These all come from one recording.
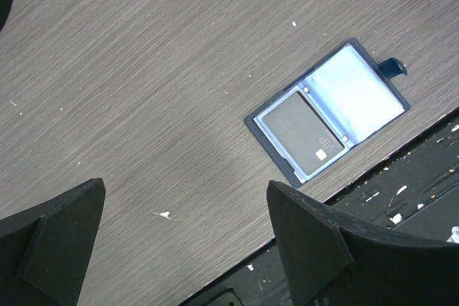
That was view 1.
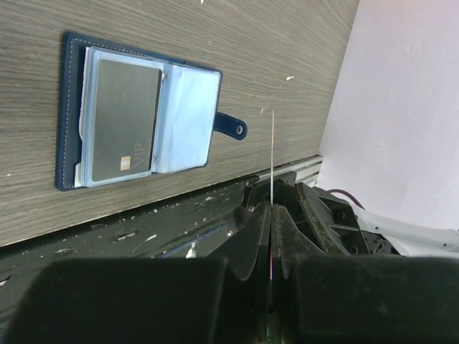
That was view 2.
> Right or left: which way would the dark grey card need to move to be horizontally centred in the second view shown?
Right
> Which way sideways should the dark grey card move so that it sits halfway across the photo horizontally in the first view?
Left
